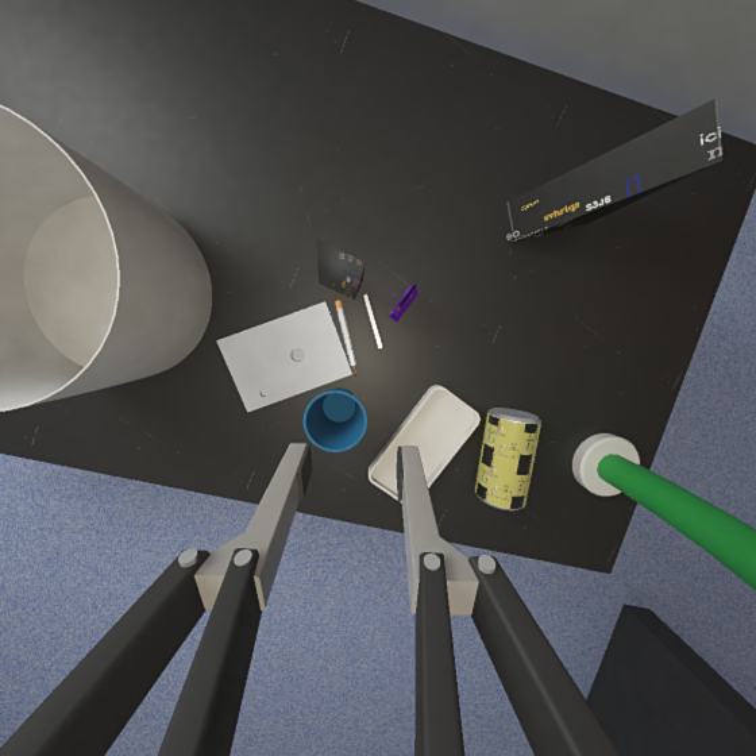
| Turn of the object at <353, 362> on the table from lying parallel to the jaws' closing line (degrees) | 76° |
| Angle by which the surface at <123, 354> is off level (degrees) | 90° |
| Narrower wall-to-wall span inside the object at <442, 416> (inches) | 3in |
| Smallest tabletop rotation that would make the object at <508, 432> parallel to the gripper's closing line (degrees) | 84° |
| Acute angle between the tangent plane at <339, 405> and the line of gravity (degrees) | 90° |
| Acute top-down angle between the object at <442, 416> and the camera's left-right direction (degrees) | 53° |
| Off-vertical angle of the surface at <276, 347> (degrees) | 90° |
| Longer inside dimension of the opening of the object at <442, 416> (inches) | 6in |
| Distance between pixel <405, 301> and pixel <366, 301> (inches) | 2in |
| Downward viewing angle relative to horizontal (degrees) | 81° |
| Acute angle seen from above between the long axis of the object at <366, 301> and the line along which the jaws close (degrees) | 72° |
